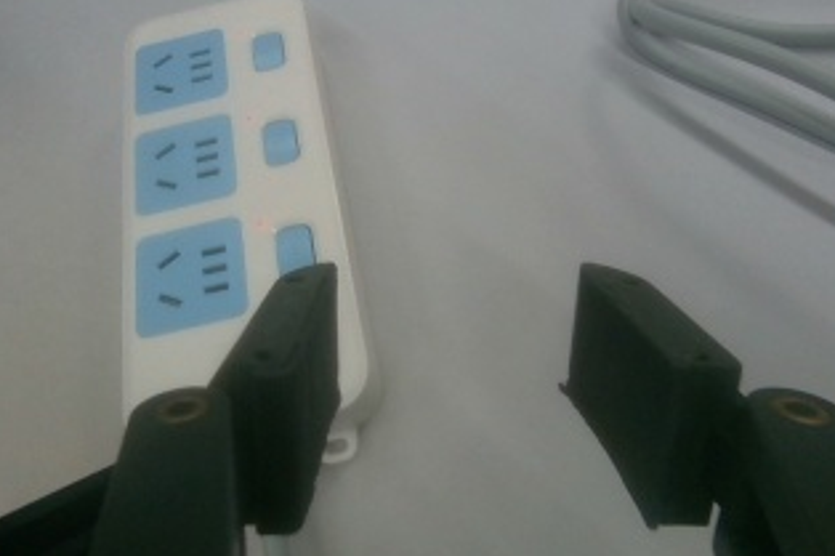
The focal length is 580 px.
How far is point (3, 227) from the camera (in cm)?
22.7
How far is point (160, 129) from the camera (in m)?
0.201
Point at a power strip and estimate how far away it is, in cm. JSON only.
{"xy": [235, 222], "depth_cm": 18.2}
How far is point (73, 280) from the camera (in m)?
0.214
